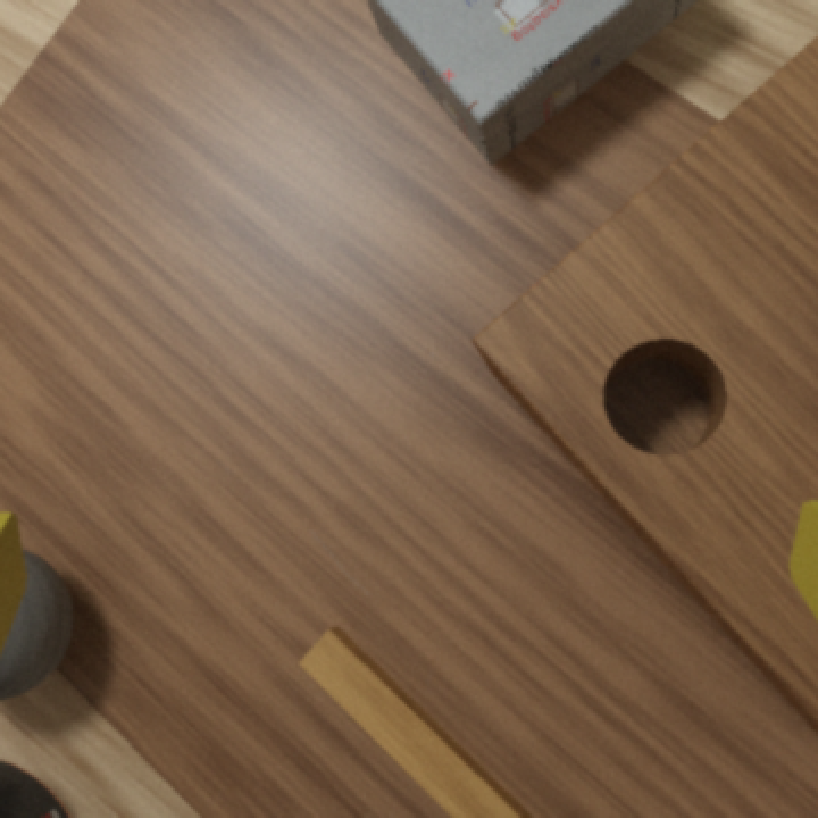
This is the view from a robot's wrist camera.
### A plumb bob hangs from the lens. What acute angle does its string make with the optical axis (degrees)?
11

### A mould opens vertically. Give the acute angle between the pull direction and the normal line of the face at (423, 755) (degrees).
0

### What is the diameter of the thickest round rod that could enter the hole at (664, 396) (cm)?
2.4

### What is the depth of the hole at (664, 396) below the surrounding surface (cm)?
2.8

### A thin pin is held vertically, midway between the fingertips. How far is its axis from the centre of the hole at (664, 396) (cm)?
4.8

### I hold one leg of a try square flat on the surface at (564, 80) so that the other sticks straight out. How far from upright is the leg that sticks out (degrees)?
90

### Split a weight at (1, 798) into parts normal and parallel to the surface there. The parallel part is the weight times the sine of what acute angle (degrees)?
90

